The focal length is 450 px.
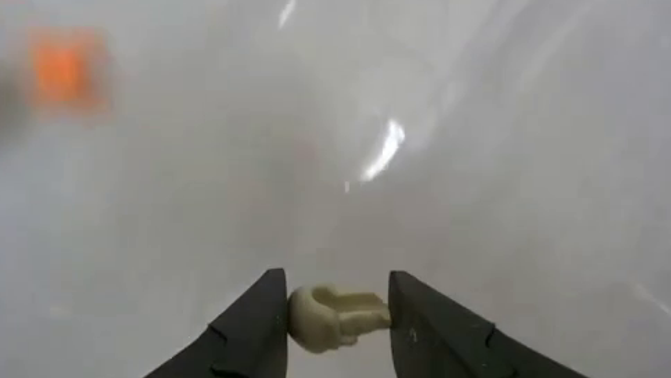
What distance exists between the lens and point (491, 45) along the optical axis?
0.517 ft

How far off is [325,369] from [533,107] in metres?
0.12

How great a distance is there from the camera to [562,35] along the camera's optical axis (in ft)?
0.52

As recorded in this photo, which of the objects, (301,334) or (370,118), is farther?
(370,118)

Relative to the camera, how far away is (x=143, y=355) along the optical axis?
15.2cm

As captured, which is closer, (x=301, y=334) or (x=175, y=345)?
(x=301, y=334)

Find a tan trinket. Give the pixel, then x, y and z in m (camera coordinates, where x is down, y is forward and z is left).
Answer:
[334, 316], at (0.028, 0.097, 0.000)

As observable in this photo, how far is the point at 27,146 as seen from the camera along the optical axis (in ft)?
0.47

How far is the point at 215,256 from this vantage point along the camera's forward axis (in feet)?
0.50

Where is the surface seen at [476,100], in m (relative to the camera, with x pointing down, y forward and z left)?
(-0.030, 0.158, -0.047)

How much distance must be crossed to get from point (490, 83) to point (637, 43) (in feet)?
0.17

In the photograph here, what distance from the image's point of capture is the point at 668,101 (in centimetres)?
16.4

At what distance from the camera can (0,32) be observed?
0.464 feet

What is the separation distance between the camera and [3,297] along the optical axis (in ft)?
0.48

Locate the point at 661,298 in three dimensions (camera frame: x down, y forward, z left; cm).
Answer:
(4.0, 16.8, -11.7)

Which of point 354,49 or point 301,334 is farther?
point 354,49

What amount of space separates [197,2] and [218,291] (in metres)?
0.10

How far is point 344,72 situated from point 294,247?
6.1 cm
